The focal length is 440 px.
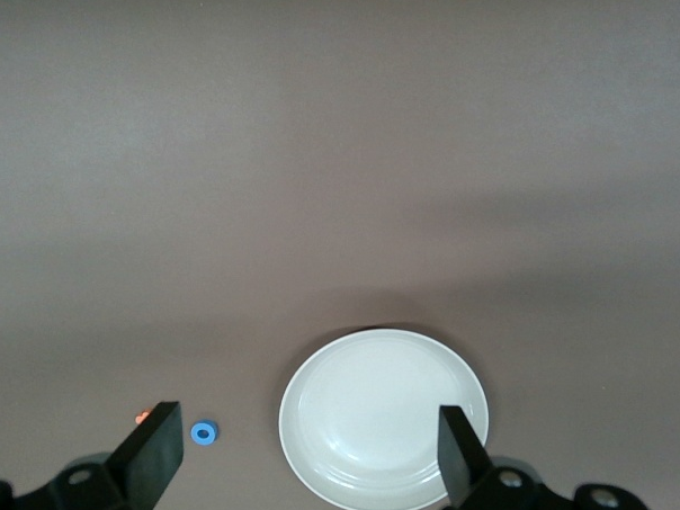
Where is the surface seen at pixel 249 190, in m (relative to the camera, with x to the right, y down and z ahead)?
(-0.081, -0.057, 0.389)

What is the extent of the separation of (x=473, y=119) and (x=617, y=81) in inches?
4.87

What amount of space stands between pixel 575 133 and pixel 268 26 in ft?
0.907

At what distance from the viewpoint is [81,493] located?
100 mm

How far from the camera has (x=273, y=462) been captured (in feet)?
1.466

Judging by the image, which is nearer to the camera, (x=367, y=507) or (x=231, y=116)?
(x=231, y=116)

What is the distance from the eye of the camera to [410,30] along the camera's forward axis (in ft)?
1.176

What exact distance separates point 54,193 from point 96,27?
14.8 cm

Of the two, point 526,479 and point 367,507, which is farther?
point 367,507

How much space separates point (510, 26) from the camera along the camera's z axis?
356 mm

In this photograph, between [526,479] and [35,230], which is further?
[35,230]

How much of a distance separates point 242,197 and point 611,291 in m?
0.350

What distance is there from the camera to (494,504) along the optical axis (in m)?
0.095

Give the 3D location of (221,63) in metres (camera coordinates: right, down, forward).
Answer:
(-0.100, -0.162, 0.367)

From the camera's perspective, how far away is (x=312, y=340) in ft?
1.370

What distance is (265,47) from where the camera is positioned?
36.4cm

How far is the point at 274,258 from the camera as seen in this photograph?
40.2 cm

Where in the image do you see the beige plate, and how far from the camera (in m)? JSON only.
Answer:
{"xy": [384, 420], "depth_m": 0.430}
